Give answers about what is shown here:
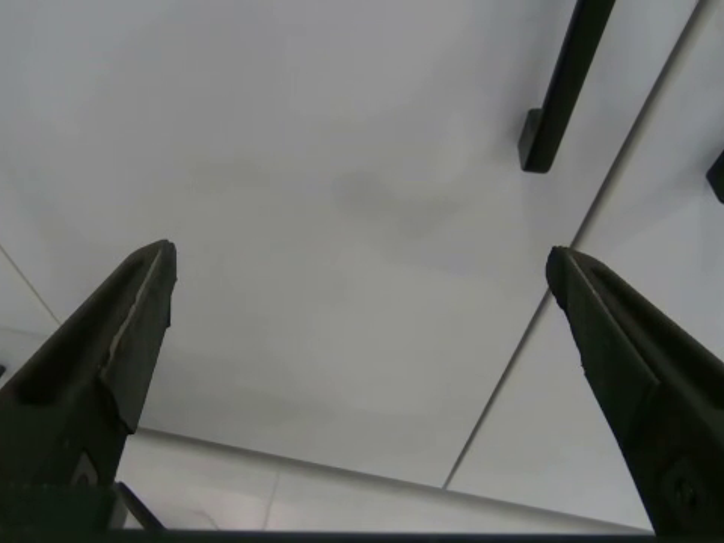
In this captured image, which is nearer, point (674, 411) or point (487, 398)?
point (674, 411)

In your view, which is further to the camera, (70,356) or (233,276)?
(233,276)

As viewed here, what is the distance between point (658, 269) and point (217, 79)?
23.6 cm

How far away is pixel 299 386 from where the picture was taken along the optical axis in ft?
1.421

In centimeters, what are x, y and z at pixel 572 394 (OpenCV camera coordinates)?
(14.7, 8.7, 35.9)

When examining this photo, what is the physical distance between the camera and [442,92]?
20.8 cm

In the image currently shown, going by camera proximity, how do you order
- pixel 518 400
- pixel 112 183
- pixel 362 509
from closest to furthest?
pixel 112 183 < pixel 518 400 < pixel 362 509

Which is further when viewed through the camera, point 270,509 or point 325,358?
point 270,509

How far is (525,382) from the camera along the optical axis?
0.361 m

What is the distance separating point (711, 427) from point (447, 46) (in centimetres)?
16.1

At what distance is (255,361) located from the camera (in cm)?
41.5

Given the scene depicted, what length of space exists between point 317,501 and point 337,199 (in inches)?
18.53

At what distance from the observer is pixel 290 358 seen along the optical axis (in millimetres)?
401

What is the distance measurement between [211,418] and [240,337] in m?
0.180

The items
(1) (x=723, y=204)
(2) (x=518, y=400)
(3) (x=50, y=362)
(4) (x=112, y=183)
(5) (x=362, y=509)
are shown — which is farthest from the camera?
(5) (x=362, y=509)

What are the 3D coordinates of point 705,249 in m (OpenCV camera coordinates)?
(0.161, -0.010, 0.243)

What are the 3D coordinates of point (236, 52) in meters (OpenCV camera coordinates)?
(-0.057, -0.098, 0.216)

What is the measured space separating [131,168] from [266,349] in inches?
7.05

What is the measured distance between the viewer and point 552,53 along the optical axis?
189 millimetres

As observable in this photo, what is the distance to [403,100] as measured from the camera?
0.701 ft

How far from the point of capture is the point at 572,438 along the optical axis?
0.409 meters

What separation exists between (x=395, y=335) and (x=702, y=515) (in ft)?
0.893

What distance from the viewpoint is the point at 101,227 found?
0.330 metres
